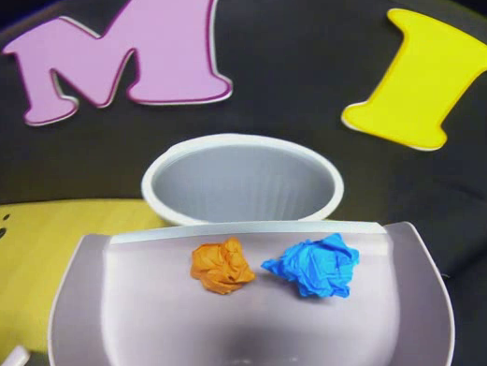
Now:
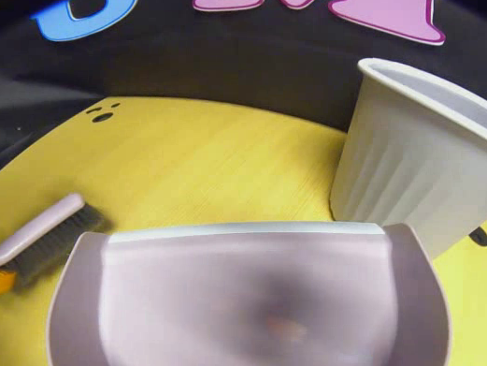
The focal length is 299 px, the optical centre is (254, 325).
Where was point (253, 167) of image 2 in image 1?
hidden
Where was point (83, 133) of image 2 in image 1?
out of view
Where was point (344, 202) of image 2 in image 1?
hidden
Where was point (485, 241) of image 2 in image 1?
hidden
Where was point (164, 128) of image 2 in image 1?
[52, 239]
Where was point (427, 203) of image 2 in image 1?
hidden
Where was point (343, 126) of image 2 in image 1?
hidden
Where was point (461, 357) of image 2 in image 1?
out of view
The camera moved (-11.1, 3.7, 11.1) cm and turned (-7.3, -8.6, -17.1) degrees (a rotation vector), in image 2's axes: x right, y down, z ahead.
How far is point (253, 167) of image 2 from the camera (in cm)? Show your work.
Same point in image 1: hidden, so can't triangulate
Estimated depth: about 41.9 cm
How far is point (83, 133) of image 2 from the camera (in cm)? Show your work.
Same point in image 1: out of view, so can't triangulate
Estimated depth: about 47.9 cm
